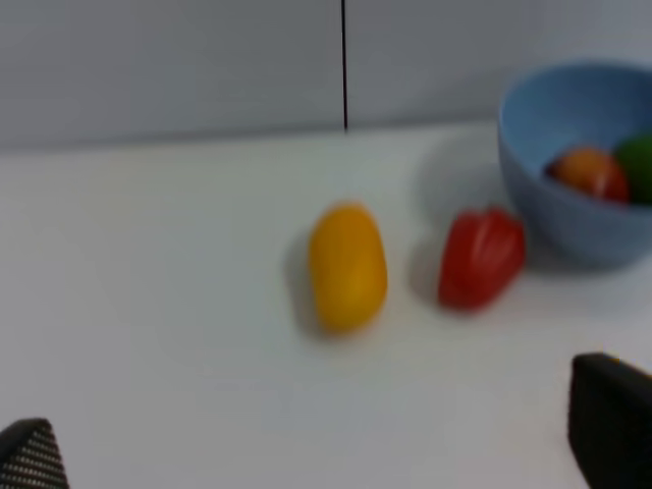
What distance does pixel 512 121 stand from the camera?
0.495 meters

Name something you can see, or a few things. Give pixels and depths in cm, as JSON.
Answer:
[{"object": "bowl", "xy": [571, 219], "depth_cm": 42.0}, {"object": "mango", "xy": [347, 267], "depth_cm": 42.4}]

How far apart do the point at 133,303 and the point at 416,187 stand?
0.267 metres

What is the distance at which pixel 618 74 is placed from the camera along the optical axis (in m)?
0.504

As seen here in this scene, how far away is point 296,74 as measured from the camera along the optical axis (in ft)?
1.796

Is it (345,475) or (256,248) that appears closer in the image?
(345,475)

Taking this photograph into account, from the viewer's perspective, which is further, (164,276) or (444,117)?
(444,117)

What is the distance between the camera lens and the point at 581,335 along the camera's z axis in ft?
1.484

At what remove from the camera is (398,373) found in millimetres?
428

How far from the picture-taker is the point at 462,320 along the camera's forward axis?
461mm

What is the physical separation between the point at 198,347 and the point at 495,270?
216 millimetres

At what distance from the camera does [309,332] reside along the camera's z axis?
0.452 metres

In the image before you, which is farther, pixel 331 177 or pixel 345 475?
pixel 331 177

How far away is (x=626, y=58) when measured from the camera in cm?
56.8

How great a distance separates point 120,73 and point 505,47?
0.335m

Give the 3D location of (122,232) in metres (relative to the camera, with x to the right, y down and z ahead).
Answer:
(-0.176, -0.013, 0.525)

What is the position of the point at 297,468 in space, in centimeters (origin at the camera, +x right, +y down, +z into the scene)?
(-2.1, 13.4, 38.0)

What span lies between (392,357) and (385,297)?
54 mm
